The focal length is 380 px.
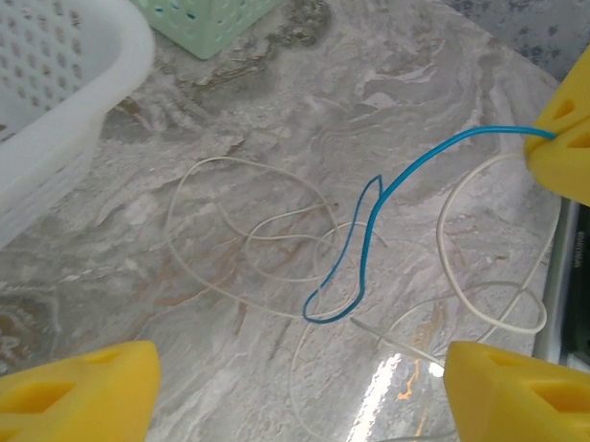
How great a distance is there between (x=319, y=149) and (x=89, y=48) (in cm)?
17.3

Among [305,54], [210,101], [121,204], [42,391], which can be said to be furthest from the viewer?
[305,54]

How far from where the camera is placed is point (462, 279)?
0.29 meters

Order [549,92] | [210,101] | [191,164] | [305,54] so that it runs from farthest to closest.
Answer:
[549,92]
[305,54]
[210,101]
[191,164]

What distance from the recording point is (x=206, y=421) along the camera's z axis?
0.20 metres

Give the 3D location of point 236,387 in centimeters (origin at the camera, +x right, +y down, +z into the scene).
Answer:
(-3.3, 9.3, 20.9)

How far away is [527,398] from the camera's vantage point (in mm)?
64

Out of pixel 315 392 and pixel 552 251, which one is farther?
pixel 552 251

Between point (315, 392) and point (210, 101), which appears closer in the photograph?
point (315, 392)

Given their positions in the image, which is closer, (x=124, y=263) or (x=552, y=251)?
(x=124, y=263)

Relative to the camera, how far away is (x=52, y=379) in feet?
0.23

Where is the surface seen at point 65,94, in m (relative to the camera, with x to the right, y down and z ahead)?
(-0.129, -0.071, 0.209)

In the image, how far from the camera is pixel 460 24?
454mm

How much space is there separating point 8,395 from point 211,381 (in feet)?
0.50

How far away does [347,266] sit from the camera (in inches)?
10.35

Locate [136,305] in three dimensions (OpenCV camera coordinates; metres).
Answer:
(-0.090, 0.048, 0.213)

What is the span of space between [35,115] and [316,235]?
0.20 metres

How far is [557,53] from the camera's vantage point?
507 mm

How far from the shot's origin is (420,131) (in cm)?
34.7

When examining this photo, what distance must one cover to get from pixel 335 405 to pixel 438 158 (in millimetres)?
229

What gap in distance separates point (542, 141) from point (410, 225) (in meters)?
0.19

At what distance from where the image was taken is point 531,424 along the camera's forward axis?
0.200 ft

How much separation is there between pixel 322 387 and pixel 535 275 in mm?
212
